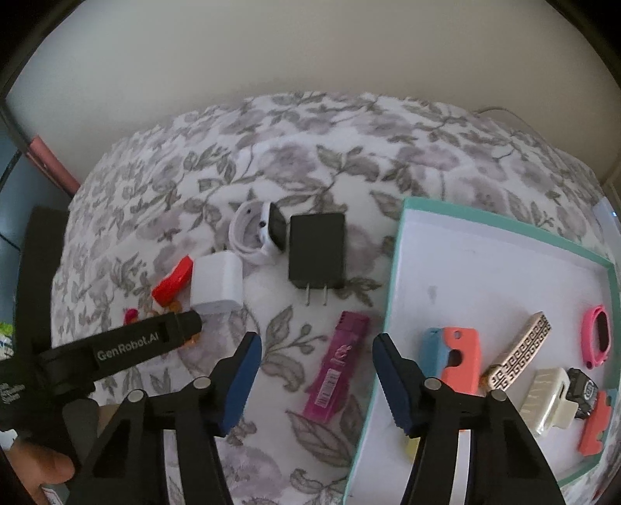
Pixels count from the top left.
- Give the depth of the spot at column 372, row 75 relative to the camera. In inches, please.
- 11.2 inches
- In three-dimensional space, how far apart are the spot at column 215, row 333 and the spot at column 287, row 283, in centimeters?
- 7.5 centimeters
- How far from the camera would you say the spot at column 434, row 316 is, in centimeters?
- 15.9 centimeters
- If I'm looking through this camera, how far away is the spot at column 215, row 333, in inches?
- 7.3 inches
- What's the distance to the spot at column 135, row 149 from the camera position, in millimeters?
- 384 millimeters
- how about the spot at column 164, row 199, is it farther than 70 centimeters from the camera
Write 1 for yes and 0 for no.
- 0
